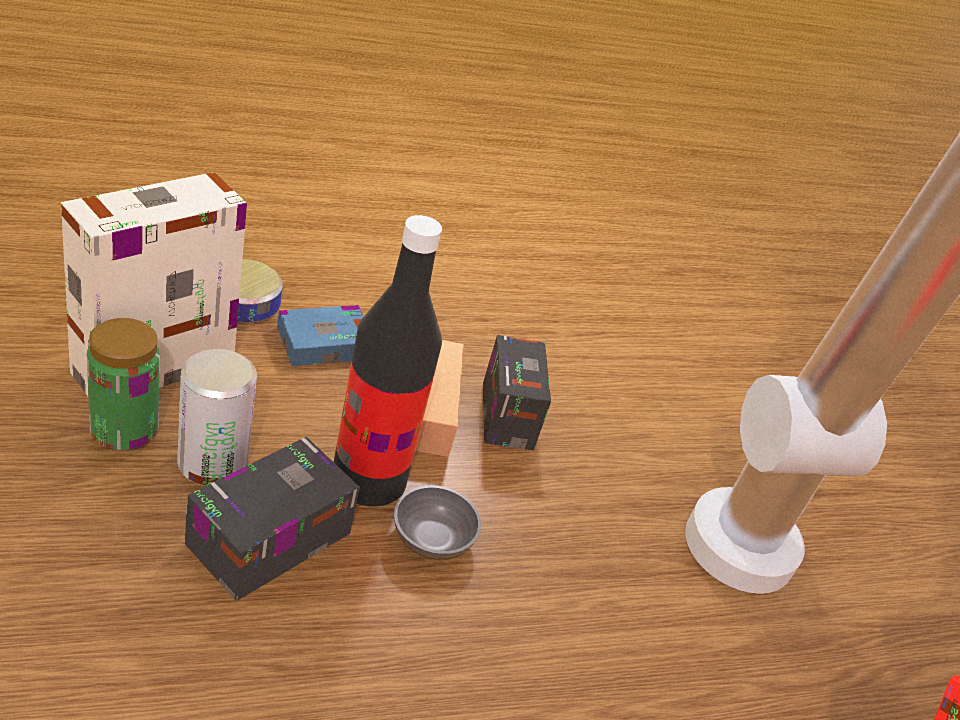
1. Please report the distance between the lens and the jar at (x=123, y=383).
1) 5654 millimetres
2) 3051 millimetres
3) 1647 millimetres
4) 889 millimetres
4
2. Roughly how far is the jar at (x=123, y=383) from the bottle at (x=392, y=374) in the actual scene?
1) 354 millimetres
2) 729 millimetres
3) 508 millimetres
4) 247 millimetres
4
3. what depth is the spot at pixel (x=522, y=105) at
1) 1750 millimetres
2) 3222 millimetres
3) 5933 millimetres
1
